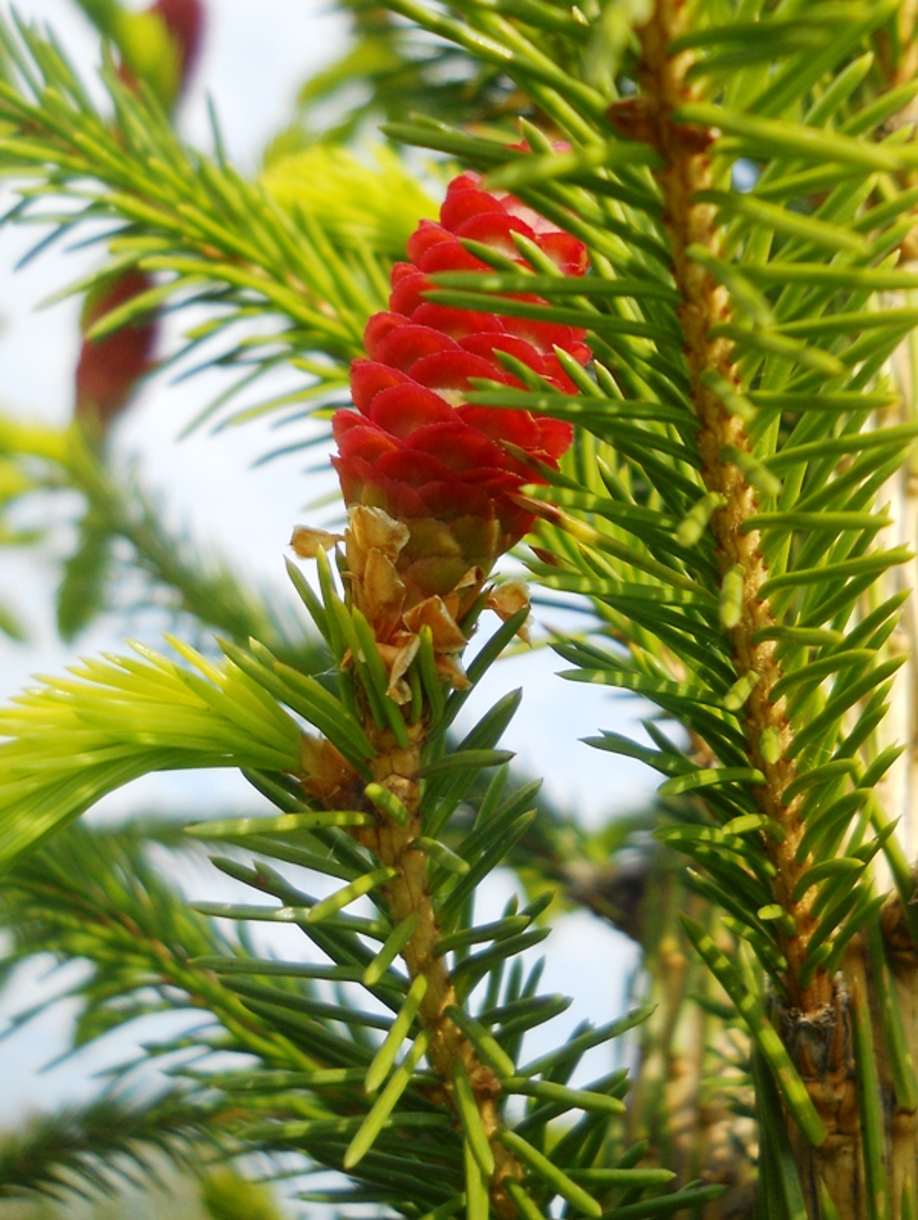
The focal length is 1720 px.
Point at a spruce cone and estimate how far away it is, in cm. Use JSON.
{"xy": [433, 412], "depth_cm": 15.1}
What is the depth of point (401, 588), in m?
0.152
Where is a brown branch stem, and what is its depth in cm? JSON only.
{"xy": [424, 945], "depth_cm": 15.7}
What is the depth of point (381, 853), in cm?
15.6
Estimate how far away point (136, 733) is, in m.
0.146
